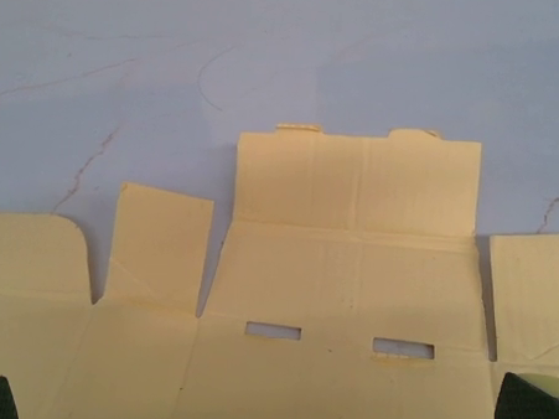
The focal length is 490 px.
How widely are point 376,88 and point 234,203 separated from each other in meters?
0.108

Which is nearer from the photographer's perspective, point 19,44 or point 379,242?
point 379,242

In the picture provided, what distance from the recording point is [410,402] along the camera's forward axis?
15.3 cm

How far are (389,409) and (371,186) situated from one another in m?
0.083

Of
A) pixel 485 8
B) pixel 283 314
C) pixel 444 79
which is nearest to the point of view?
pixel 283 314

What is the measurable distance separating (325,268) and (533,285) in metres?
0.070

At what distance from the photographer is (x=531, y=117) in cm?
24.1

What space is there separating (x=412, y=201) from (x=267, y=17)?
184 millimetres

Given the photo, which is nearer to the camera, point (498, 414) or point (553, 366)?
point (498, 414)

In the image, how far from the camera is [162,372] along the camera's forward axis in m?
0.162

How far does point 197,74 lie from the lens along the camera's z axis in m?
0.282

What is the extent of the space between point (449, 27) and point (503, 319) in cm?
19.5

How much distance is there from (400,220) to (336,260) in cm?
3.0

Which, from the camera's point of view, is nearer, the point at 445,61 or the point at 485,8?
the point at 445,61

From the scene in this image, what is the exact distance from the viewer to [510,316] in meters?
0.166

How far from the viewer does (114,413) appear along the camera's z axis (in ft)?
0.504

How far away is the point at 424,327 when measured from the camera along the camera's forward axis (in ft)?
0.554

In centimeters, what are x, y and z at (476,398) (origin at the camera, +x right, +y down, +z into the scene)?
(6.0, 5.8, 15.2)

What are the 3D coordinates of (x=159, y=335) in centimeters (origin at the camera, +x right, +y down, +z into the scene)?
(-4.3, 4.5, 17.1)

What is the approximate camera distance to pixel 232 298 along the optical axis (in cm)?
18.1

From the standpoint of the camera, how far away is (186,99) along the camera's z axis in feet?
0.875

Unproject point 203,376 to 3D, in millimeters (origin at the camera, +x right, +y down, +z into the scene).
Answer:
(-25, 56, 161)

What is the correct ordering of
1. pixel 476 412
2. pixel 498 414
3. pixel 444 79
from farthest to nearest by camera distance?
pixel 444 79 → pixel 476 412 → pixel 498 414
